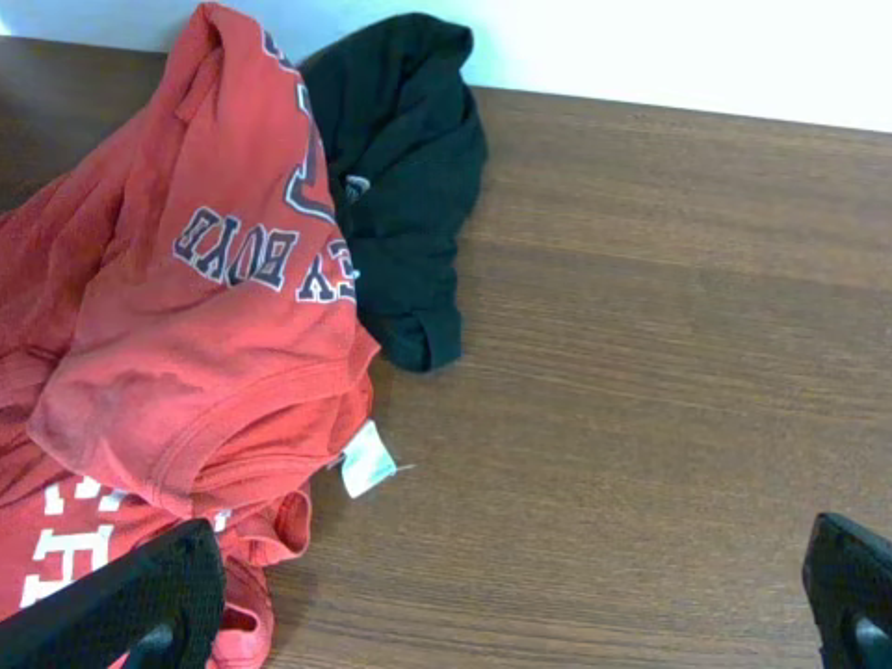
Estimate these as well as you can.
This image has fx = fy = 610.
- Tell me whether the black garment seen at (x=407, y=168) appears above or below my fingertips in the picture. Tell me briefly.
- The black garment seen at (x=407, y=168) appears above the fingertips in the picture.
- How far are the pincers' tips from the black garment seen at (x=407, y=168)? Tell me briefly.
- It measures 35.9 cm.
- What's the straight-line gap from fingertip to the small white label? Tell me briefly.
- It's 29.4 cm.
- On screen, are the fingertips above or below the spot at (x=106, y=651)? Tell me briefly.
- In the shot, the fingertips are above the spot at (x=106, y=651).
